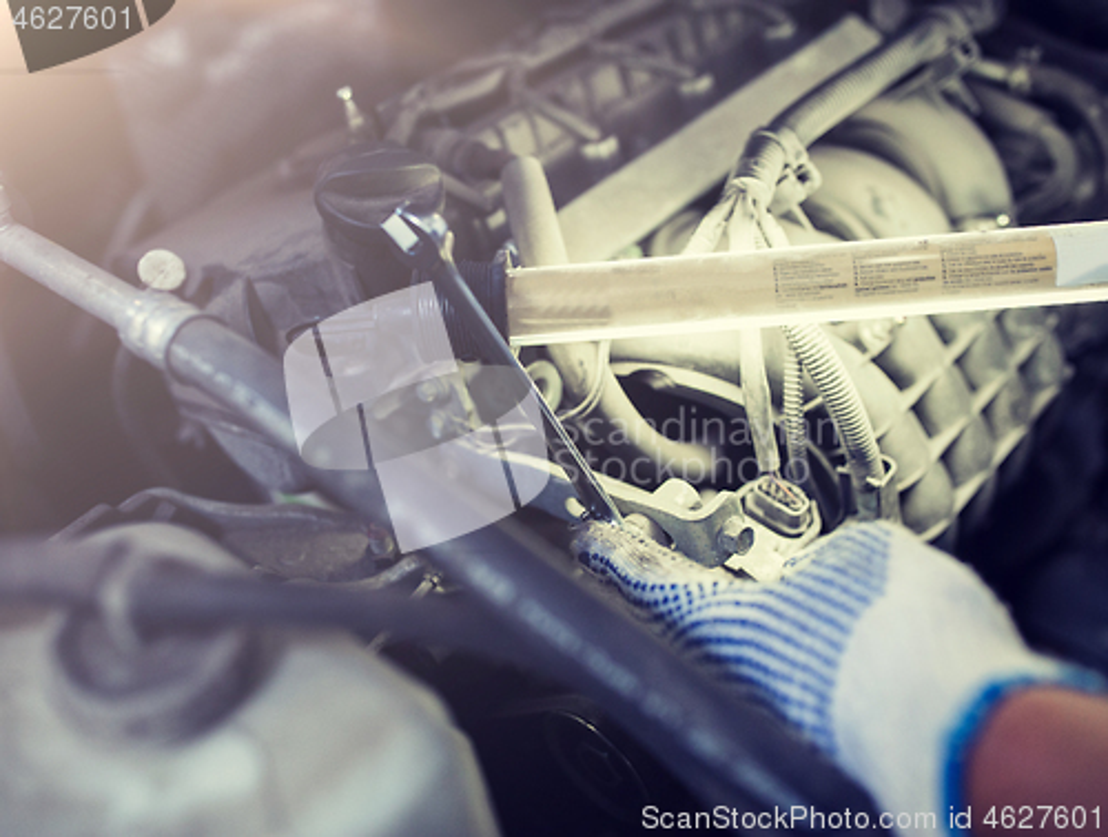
* **the engine hose clamp located at <156, 324> depth estimate:** 439 mm.
* **estimated width of the engine hose clamp located at <156, 324>:** 32 mm.
* **the rubber hose located at <583, 355> width across:** 24 mm.
